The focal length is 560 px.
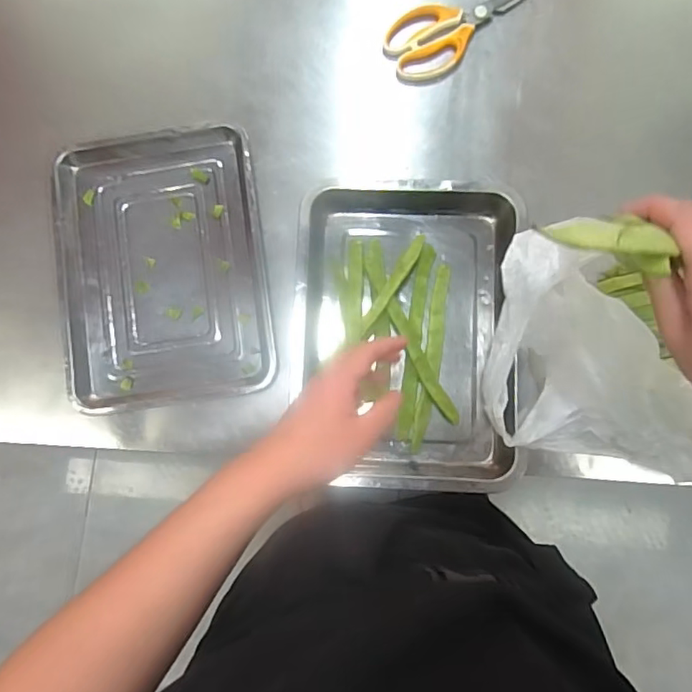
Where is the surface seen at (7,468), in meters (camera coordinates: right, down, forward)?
(-0.897, 0.324, 1.494)

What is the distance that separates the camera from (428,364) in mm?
672

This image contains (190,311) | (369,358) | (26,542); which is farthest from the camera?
(26,542)

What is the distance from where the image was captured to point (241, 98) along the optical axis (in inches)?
28.90

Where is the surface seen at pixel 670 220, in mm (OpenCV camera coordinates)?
(186, -72, 323)

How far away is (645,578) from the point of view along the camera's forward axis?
4.606 ft

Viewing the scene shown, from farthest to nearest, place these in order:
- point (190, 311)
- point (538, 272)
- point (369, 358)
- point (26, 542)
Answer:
point (26, 542) > point (190, 311) > point (538, 272) > point (369, 358)

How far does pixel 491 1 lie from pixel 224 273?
491 mm

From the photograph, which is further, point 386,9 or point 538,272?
point 386,9

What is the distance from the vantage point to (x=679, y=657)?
54.11 inches

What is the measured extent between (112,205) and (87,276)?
9.6cm

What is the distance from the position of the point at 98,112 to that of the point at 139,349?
32.3 centimetres

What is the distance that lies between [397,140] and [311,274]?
0.686 feet

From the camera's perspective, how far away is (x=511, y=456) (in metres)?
0.618

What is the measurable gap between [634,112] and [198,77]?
0.567m

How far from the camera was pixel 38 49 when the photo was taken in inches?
29.43

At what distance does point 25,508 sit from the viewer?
150.2 cm

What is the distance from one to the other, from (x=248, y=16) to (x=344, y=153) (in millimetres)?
240

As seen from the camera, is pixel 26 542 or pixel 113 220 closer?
pixel 113 220

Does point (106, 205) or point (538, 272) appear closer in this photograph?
point (538, 272)

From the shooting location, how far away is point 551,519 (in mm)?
1415

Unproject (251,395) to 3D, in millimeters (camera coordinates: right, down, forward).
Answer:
(-114, 60, 681)

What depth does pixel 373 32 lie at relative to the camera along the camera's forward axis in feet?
2.392
